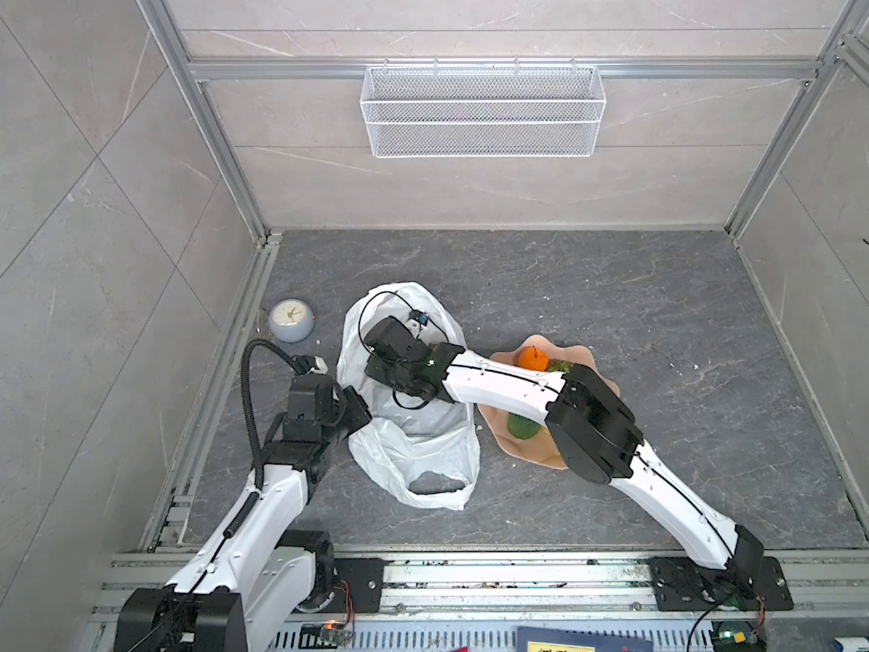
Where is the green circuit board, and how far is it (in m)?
(730, 638), 0.720 m
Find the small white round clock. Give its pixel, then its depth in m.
(291, 320), 1.009 m
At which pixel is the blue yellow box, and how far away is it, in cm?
(530, 641), 69.1 cm
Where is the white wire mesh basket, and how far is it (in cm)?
(548, 119), 95.1 cm
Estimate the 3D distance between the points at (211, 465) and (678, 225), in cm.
114.8
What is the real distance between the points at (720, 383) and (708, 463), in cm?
16.6
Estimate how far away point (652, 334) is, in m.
1.045
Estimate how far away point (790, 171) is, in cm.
108.9
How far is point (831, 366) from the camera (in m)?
0.957
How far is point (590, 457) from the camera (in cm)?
58.8
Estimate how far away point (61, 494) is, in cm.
67.8
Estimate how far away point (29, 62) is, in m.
0.627
